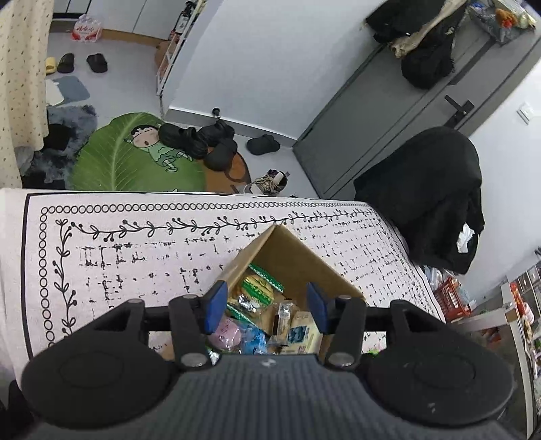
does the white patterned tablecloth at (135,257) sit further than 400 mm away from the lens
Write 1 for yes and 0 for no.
0
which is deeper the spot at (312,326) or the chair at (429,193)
chair at (429,193)
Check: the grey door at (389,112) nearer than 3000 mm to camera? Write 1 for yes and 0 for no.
1
